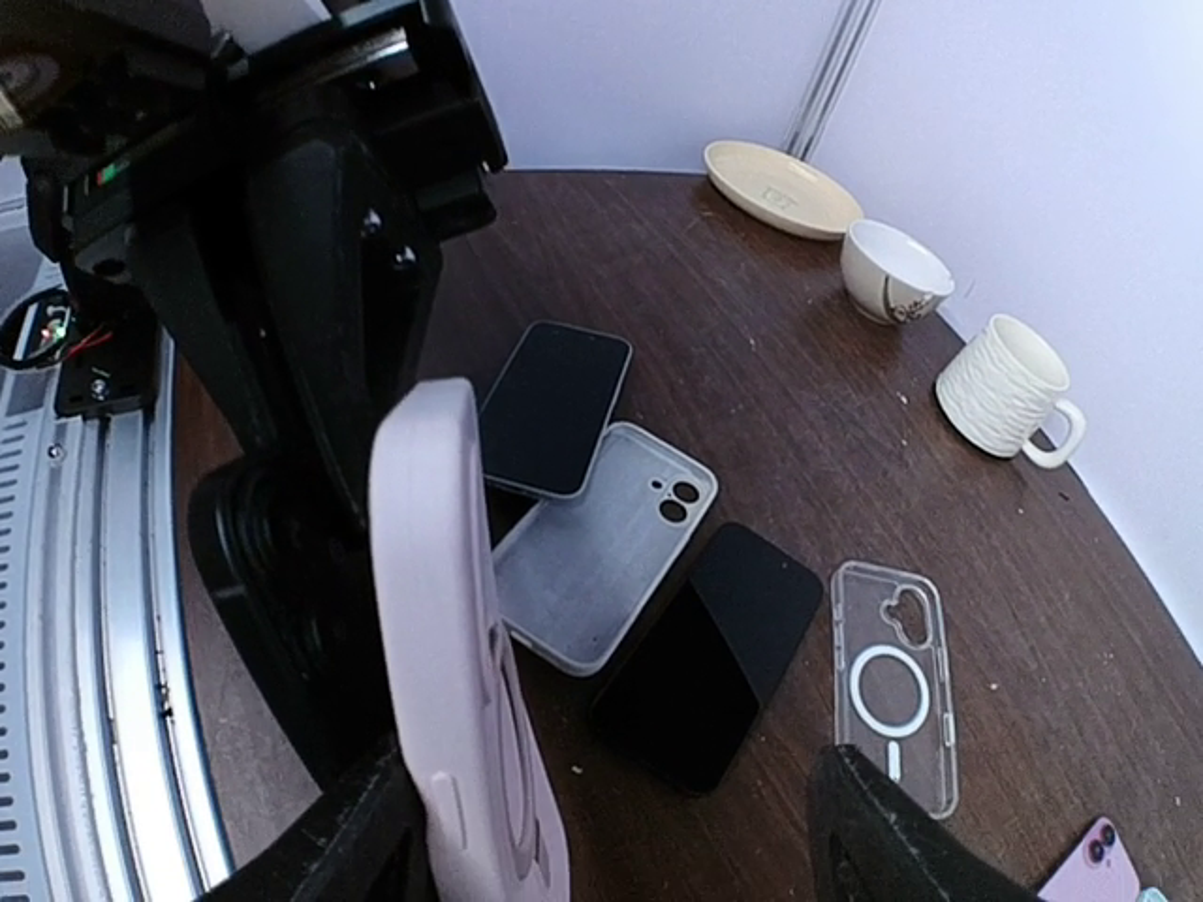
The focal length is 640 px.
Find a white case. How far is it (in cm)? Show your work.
Pixel: (587, 559)
Opposite edges: (539, 504), (657, 584)
Size in the image = √((657 - 539)² + (584 - 504)²) = 143 px
True size ≈ 7.5 cm
Depth = focal length × true size / size in the image = 640 × 7.5 / 143 = 33.6 cm
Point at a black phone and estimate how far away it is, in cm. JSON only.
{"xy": [679, 709], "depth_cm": 27.9}
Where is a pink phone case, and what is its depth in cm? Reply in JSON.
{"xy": [1083, 878], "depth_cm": 24.5}
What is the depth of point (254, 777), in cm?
21.3
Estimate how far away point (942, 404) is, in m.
0.498
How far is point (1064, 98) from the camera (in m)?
0.456
